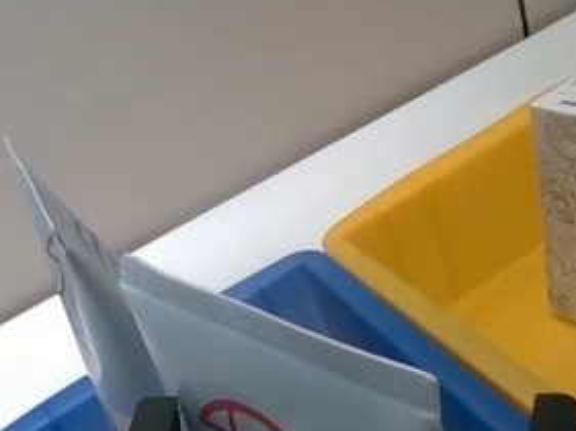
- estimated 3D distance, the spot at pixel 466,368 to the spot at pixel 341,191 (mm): 271
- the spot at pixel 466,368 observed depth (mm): 245
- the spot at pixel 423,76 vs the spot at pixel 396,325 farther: spot at pixel 423,76
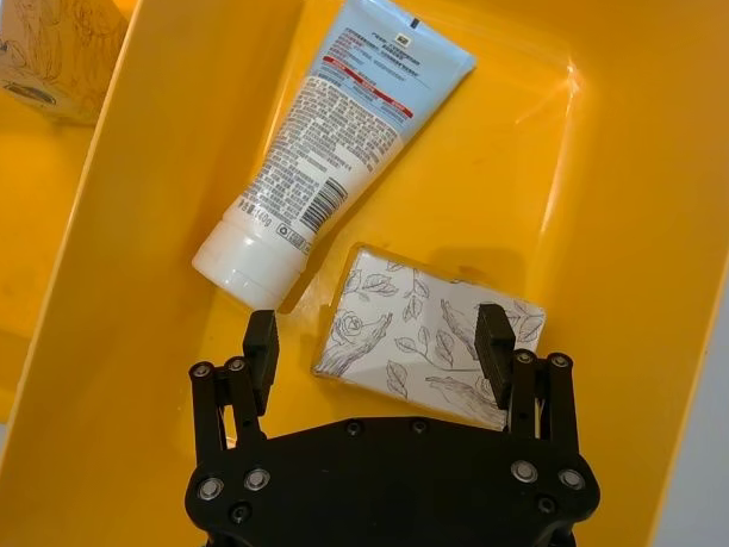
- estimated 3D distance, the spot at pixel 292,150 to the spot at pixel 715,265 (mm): 174
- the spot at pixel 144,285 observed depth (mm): 192
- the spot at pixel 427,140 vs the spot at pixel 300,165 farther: spot at pixel 427,140
